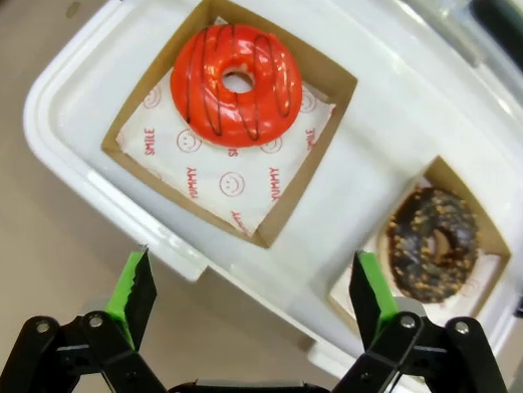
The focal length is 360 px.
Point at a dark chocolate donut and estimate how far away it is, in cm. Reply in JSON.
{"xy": [428, 276], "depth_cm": 23.5}
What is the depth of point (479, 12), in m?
0.090
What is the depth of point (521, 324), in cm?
28.2
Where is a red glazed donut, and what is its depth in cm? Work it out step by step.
Position in the image: (231, 119)
Endpoints: (171, 85), (301, 85)
Apparent span = 301 - 171 = 130 px
Physical span ≈ 8.9 cm
Depth = focal length * physical span / apparent span = 360 * 8.9 / 130 = 24.6 cm
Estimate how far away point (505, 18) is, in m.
0.085
